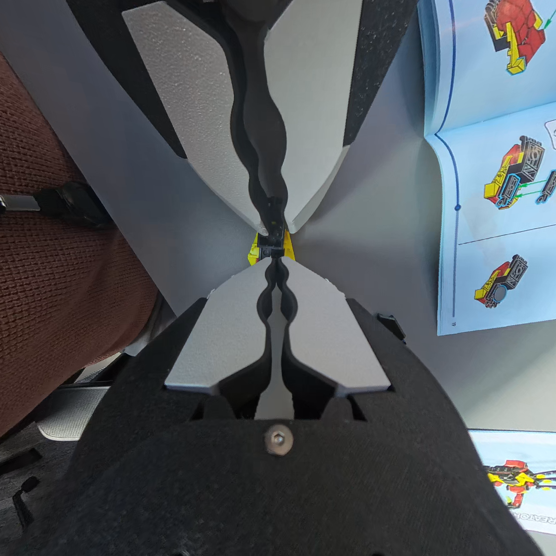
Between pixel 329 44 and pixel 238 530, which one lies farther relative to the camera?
pixel 329 44

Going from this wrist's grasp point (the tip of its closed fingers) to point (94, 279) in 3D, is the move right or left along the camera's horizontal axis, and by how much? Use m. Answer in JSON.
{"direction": "left", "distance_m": 0.141}

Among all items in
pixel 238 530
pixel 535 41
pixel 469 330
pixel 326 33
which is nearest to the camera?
pixel 238 530

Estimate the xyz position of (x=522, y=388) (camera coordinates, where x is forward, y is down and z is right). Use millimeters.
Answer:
(169, 80, 177)

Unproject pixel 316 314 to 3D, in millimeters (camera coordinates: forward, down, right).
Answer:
(87, 14, 14)

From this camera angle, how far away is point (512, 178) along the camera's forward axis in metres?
0.121

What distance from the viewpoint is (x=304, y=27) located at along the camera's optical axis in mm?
63

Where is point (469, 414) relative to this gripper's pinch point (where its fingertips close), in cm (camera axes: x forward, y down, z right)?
(3.5, 11.5, 14.7)

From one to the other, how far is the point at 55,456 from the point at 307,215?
77.83 inches

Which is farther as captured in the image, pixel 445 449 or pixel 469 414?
pixel 469 414

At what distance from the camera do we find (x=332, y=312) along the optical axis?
3.48 inches

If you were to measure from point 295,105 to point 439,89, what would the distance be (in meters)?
0.090

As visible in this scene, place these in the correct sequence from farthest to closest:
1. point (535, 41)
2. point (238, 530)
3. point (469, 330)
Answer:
point (469, 330)
point (535, 41)
point (238, 530)

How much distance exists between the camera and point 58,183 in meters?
0.151

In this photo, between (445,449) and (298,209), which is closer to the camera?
(445,449)

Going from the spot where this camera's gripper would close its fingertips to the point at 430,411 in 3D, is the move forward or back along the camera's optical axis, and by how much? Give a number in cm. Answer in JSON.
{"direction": "back", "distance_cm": 8.5}

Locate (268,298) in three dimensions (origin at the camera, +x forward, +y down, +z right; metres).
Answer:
(0.100, 0.009, -0.004)

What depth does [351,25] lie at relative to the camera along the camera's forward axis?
6.1 centimetres

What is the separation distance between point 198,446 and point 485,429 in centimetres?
23.6

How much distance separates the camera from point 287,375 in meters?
0.075

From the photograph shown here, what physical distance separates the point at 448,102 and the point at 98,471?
19.1 cm

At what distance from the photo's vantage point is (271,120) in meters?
0.139

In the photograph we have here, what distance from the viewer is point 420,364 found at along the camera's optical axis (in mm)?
70

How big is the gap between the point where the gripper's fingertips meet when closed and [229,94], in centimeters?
8.5

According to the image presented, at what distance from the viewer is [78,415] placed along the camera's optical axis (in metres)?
0.352

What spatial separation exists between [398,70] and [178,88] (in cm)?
12.2

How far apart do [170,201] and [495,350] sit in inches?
9.71
